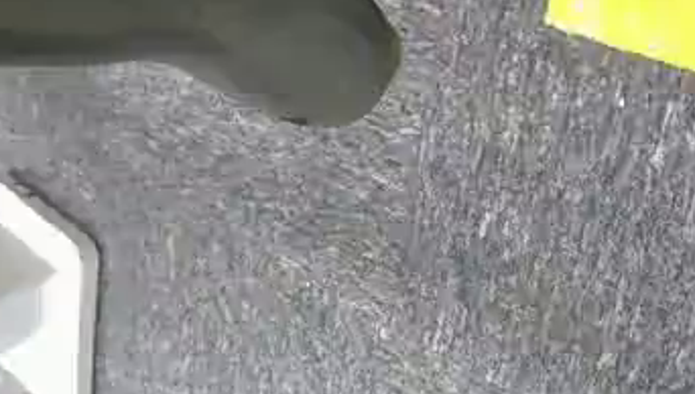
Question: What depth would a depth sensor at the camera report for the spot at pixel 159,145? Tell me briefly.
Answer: I'd say 1046 millimeters.

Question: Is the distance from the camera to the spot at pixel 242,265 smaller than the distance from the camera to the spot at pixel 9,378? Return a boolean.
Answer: True

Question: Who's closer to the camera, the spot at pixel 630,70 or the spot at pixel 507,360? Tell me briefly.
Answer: The spot at pixel 630,70 is nearer the lens.

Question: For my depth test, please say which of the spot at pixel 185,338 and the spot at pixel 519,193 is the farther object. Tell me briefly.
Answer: I'd go with the spot at pixel 185,338.

